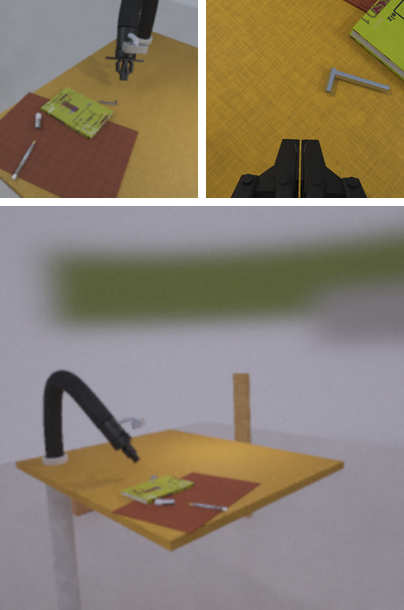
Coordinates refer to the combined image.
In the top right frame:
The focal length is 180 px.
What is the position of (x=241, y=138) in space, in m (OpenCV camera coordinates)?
(-0.053, 0.033, 0.149)

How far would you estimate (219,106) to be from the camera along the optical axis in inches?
5.96

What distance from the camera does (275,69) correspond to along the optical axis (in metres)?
0.163

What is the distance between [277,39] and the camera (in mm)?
169

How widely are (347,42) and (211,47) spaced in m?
0.127

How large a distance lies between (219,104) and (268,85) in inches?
1.77

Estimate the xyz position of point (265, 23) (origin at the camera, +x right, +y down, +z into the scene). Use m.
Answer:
(-0.037, -0.071, 0.170)

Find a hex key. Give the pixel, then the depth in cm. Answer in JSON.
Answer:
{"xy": [352, 79], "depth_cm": 16.3}

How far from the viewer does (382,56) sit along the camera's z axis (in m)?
0.169

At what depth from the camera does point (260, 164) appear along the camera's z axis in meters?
0.147

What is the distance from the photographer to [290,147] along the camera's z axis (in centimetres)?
9.7

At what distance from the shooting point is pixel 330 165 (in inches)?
6.02

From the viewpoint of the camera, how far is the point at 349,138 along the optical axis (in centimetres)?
15.9

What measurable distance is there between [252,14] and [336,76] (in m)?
0.099

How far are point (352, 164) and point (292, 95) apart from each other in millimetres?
77
